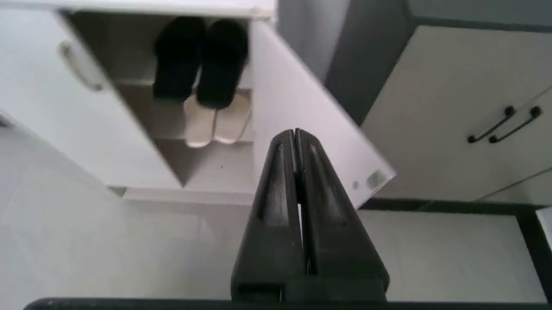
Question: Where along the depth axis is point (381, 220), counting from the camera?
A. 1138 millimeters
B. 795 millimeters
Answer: A

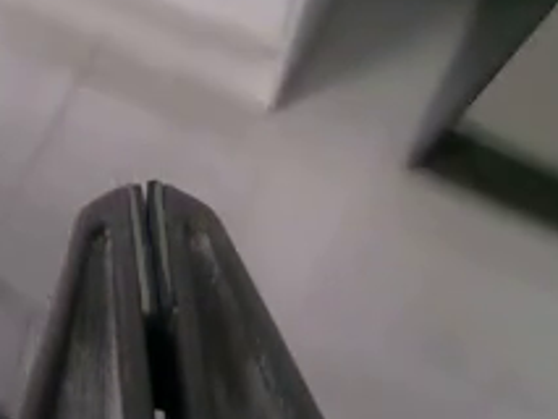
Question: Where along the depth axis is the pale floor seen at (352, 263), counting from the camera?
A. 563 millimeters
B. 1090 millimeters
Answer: B

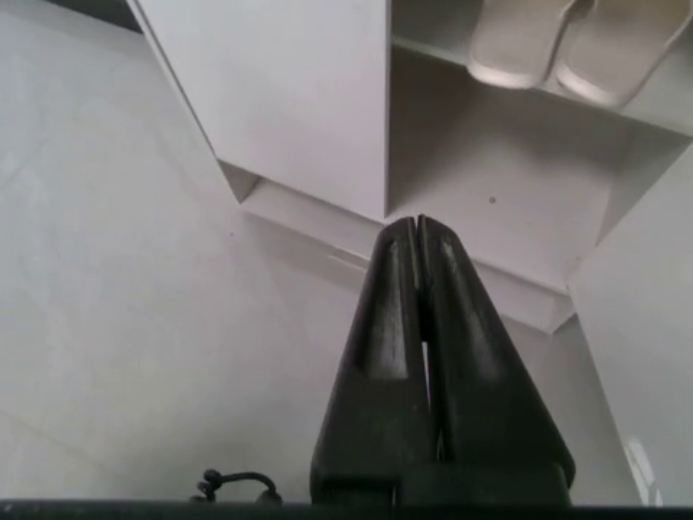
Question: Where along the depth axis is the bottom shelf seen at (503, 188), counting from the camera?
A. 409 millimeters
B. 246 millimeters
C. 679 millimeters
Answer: C

